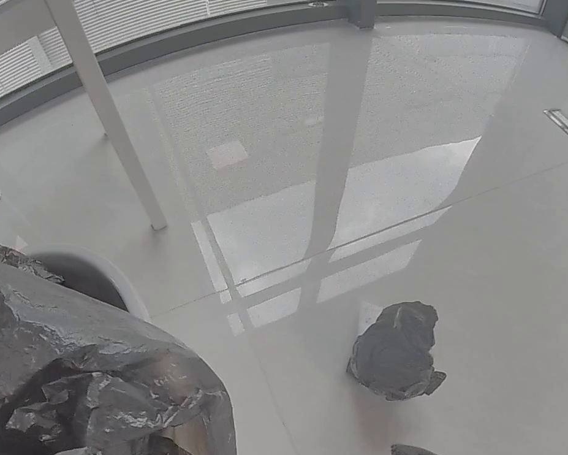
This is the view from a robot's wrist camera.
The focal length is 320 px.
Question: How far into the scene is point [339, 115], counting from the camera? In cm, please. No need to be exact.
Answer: 73 cm.

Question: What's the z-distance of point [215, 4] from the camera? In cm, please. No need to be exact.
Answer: 99 cm.

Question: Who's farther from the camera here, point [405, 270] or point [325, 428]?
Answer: Point [405, 270].

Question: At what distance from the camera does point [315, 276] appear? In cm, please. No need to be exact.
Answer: 47 cm.

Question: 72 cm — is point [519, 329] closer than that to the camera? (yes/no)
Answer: Yes.

